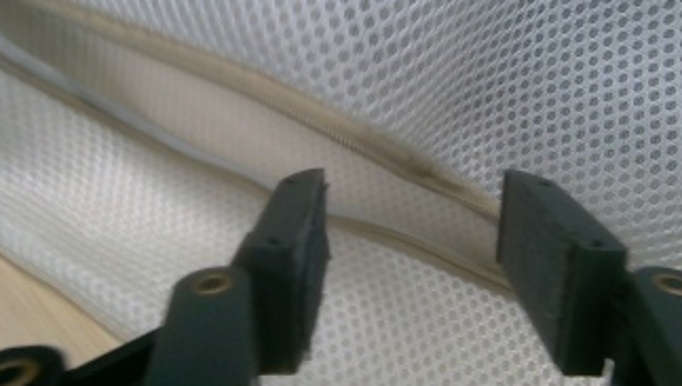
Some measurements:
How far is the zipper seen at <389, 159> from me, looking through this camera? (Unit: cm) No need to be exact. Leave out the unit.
14
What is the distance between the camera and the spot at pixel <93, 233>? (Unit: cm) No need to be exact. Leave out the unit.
18
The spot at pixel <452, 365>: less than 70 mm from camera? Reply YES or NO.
NO
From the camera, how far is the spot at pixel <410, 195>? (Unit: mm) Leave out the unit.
140
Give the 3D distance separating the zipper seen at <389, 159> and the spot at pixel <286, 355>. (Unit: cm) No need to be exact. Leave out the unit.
8
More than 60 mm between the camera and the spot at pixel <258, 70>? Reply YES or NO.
YES
